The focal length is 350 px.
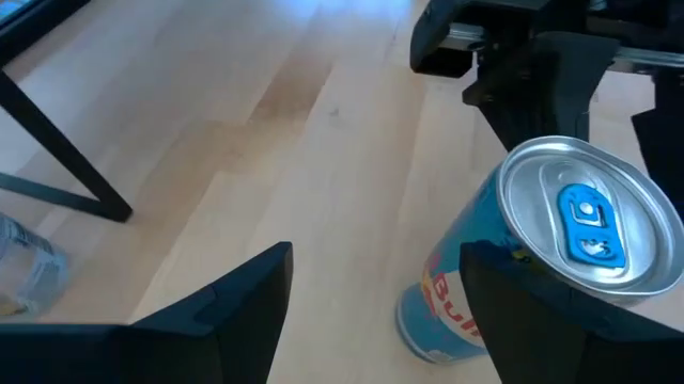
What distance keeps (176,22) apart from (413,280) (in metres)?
0.337

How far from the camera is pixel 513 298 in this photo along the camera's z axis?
3.11 inches

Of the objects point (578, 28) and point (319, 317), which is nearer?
point (578, 28)

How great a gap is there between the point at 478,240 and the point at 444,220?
141 millimetres

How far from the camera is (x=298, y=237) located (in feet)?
0.748

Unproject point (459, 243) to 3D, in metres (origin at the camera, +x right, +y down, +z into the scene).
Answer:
(0.037, 0.016, 0.112)

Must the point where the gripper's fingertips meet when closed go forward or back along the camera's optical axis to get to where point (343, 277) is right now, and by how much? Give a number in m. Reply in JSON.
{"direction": "forward", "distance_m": 0.105}

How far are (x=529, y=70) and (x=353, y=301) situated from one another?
0.492 feet

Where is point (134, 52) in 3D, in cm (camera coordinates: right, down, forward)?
(-19.6, -13.3, 31.9)

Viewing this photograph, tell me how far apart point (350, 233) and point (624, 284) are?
6.44 inches

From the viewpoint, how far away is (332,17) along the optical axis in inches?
14.33

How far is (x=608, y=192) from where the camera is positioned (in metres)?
0.094

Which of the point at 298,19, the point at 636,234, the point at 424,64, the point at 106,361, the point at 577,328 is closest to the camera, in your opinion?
the point at 106,361

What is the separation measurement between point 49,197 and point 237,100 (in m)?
0.150

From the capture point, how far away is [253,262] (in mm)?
87

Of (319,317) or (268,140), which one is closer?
(319,317)

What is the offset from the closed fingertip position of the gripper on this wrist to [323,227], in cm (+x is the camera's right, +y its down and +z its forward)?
(-2.5, 0.2, 12.3)

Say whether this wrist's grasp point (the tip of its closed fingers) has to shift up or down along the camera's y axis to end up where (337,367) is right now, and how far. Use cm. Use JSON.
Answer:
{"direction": "down", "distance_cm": 7.5}

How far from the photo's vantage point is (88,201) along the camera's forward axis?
233mm

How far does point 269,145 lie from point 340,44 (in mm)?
143

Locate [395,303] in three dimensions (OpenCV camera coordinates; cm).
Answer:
(3.1, 6.5, 20.8)

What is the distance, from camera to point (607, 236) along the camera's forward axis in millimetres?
85

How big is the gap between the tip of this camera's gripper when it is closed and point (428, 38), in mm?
95

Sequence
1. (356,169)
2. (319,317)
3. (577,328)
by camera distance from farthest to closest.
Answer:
(356,169)
(319,317)
(577,328)

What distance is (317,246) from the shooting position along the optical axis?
22.5cm

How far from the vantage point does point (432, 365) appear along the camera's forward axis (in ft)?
0.625
